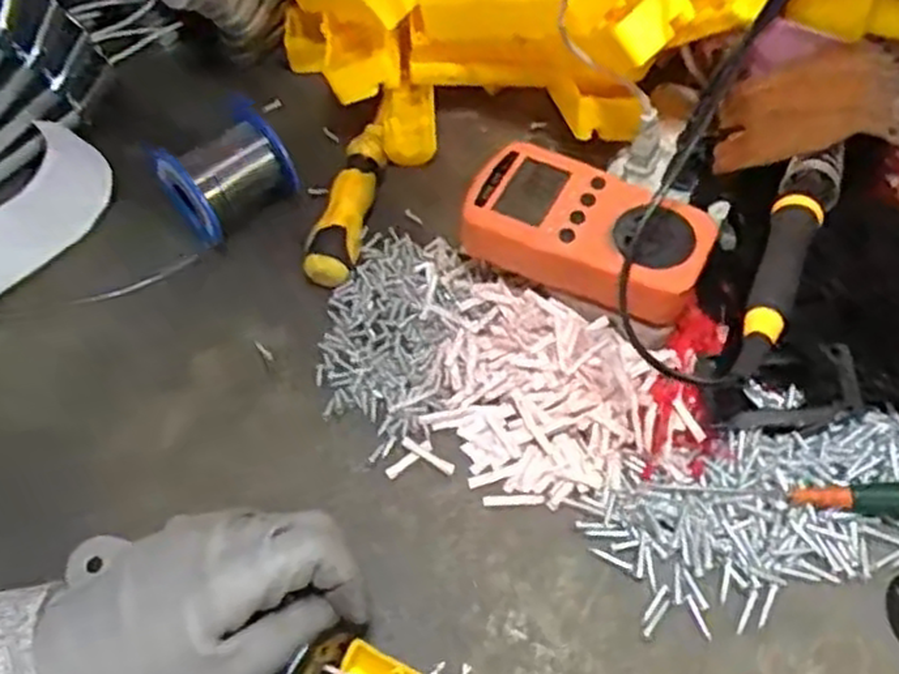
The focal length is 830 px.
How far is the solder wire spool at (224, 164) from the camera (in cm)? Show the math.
Opposite edges: (173, 206), (279, 136)
Actual span ≈ 7.7 cm
Span in the image = √((279 − 173)² + (206 − 136)²) = 127 px
Depth = focal length × actual span ÷ span in the image = 830 × 7.7 ÷ 127 = 50.3 cm
